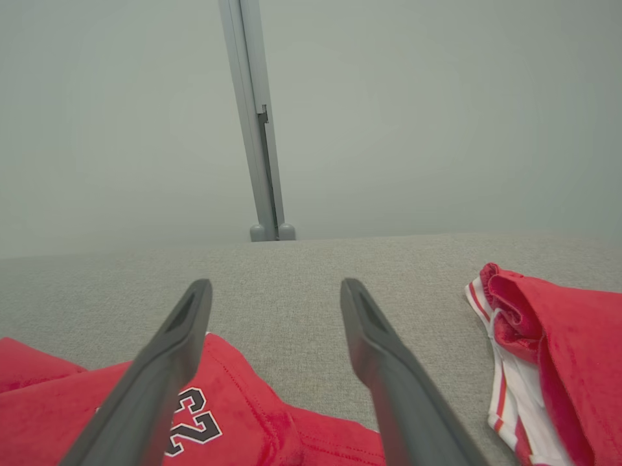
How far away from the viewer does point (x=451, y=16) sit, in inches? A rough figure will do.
23 inches.
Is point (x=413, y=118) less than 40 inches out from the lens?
Yes.
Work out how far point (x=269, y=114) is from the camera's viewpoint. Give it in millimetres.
658 millimetres.
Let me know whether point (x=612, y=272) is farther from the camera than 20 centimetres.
Yes.
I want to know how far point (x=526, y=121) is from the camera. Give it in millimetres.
647 millimetres.
